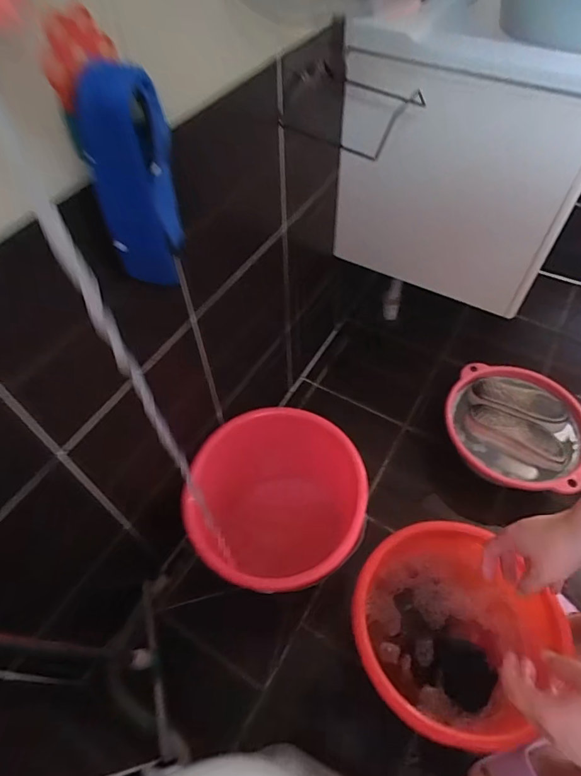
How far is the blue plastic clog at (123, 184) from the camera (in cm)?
52.0
